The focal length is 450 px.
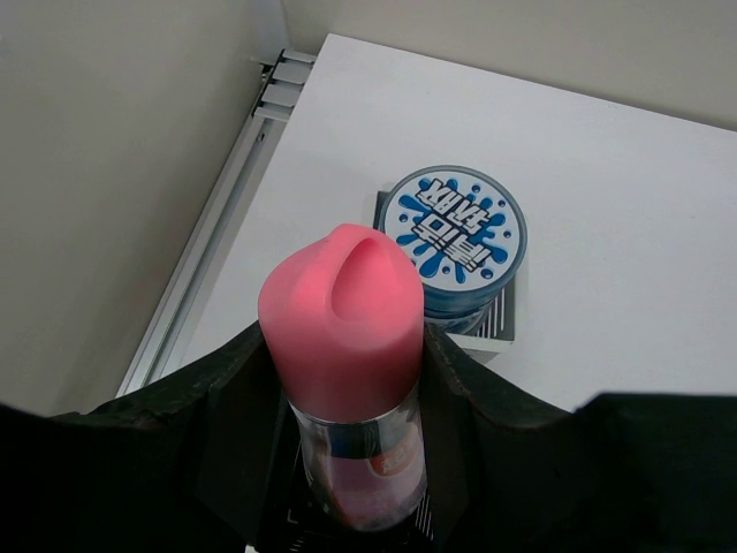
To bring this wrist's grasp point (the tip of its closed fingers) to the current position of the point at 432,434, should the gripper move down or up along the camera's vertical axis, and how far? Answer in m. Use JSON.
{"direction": "down", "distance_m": 0.020}

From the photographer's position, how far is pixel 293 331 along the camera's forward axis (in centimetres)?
11.1

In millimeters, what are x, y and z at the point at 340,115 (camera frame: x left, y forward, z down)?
(25, 394, -144)

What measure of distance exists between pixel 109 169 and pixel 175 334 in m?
0.12

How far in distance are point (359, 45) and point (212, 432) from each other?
1.407 ft

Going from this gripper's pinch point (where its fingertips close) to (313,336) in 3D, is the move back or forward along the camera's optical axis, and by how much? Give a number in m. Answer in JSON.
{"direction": "back", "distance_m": 0.041}

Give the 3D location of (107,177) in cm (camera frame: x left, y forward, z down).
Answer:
(15.9, 27.3, -6.2)

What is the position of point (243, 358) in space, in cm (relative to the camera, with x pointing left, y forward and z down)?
(2.9, 10.6, 1.8)

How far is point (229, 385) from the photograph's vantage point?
9.0cm

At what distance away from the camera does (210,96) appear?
14.53 inches

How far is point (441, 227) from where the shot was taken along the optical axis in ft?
0.63

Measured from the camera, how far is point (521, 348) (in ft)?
1.04

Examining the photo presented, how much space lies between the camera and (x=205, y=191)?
38.7 centimetres

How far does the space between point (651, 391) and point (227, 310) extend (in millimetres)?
302

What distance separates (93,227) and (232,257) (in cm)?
9.4

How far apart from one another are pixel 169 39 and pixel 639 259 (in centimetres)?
37.8

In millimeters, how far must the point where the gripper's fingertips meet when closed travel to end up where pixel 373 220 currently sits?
96

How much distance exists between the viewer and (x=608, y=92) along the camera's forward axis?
1.361 feet

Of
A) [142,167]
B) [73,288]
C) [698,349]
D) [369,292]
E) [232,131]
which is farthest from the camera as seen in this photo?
[232,131]

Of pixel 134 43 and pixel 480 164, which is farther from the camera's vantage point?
pixel 480 164

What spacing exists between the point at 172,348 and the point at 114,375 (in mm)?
44

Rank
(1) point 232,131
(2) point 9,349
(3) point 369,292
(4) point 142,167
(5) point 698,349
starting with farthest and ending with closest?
(1) point 232,131
(5) point 698,349
(4) point 142,167
(2) point 9,349
(3) point 369,292

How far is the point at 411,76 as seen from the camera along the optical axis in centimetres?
41.5

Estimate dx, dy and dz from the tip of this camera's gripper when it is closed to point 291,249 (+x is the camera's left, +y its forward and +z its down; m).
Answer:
(0.052, 0.192, -0.040)

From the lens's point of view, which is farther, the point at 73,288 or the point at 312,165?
the point at 312,165

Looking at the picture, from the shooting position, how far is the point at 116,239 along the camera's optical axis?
29.5 centimetres

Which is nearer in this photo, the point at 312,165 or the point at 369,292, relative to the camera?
the point at 369,292
